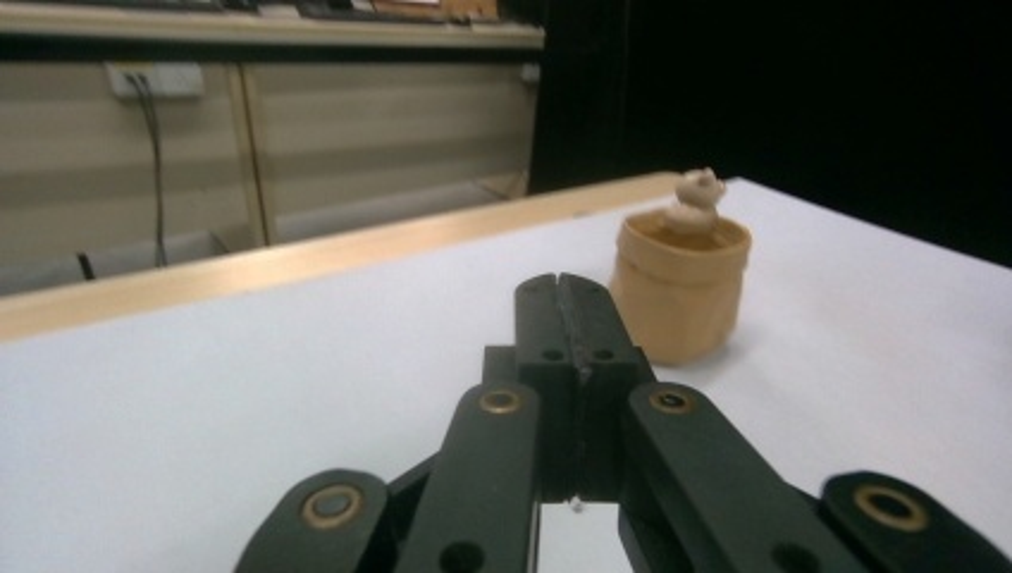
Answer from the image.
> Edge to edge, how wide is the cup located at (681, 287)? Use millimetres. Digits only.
74
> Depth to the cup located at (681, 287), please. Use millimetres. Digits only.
282
